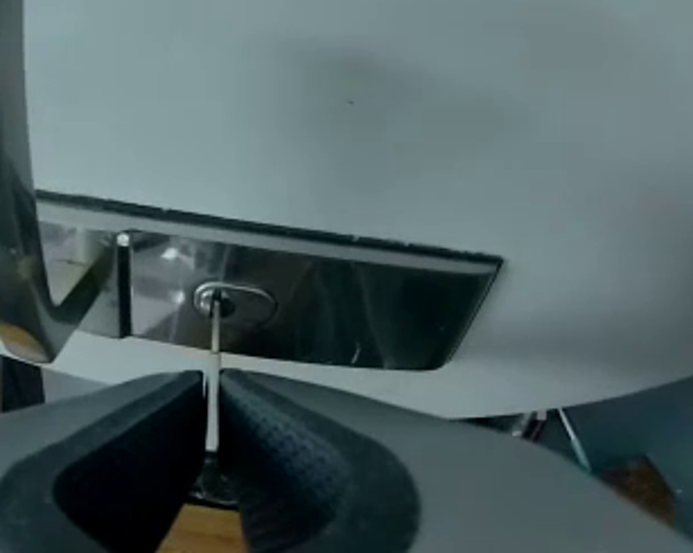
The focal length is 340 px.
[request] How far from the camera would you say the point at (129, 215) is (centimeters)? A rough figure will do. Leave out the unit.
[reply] 13
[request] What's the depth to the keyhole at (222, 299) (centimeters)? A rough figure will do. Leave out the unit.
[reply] 16
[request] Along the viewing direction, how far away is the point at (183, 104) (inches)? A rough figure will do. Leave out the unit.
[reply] 4
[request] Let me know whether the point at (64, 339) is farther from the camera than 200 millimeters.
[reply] no
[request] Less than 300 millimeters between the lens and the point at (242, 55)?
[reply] yes
